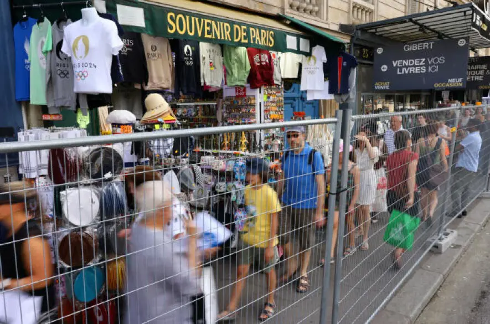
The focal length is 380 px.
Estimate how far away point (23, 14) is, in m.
4.60
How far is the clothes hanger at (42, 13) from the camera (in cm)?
451.2
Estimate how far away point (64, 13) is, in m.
4.34
